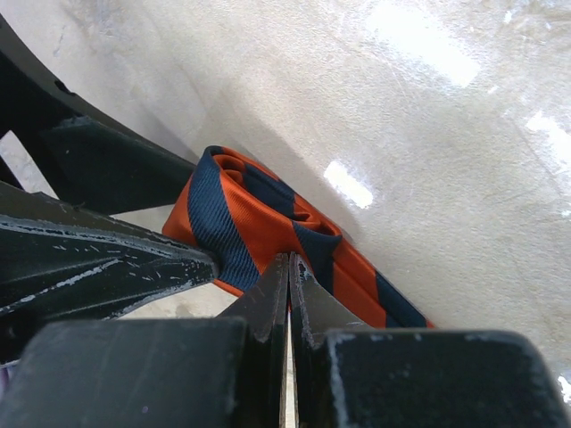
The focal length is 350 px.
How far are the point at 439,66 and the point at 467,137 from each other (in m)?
0.029

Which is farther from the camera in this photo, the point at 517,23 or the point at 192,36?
the point at 192,36

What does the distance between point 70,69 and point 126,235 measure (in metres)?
0.194

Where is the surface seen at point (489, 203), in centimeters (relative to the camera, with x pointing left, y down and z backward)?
(-7.2, -0.6, -12.7)

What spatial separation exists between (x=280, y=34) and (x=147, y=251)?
11.2cm

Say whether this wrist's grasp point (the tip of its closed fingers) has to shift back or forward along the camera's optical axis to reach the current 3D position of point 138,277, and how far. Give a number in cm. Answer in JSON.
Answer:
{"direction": "back", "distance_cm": 1.9}

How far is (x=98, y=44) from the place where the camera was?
0.224m

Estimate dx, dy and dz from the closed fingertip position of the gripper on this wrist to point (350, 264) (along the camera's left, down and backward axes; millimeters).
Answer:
(-26, 1, -2)

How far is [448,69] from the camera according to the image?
0.420 feet

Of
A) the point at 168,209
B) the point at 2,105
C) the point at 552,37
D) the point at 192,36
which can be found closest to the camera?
the point at 552,37

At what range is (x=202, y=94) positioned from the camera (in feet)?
0.613

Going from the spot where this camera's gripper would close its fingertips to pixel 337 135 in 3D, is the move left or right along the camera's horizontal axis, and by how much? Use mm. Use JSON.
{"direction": "right", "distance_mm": 21}

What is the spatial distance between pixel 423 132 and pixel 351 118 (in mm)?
30

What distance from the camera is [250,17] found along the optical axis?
166mm

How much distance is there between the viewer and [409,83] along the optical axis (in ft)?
0.444

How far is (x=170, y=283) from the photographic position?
13.6 centimetres

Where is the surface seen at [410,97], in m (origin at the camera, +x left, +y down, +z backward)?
(-0.046, -0.047, -0.136)

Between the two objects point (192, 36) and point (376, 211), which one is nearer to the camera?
point (376, 211)

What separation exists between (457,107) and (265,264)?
9.5cm

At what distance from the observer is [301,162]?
16.3 centimetres

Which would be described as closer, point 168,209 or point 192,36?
point 192,36

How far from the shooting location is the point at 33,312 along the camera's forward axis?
0.125 meters

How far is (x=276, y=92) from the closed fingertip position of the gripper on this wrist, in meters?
0.079

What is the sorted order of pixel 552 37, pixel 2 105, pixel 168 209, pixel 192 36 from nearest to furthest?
1. pixel 552 37
2. pixel 2 105
3. pixel 192 36
4. pixel 168 209

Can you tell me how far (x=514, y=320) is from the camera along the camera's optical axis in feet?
0.421

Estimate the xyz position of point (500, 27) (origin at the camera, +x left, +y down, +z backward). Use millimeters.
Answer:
(-71, -66, -118)

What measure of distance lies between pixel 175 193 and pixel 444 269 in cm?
13.3
